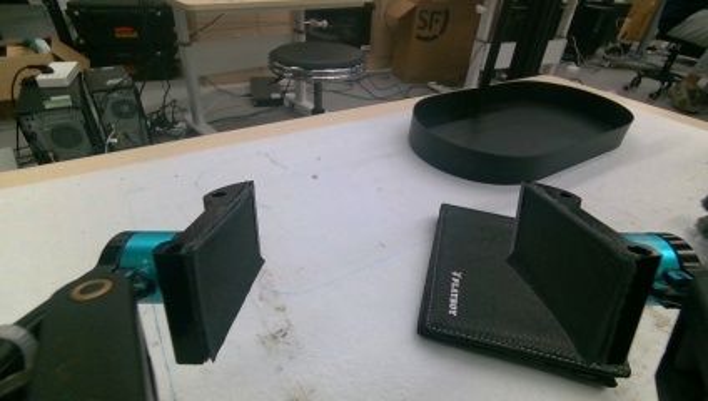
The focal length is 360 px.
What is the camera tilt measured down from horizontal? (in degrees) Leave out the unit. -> 34
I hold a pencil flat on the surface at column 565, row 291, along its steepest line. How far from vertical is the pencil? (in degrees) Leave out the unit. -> 1
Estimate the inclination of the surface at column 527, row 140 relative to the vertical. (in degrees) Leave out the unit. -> 89
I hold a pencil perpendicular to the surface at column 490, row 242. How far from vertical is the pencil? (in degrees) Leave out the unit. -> 3
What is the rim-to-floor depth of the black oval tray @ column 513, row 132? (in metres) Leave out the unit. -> 0.030
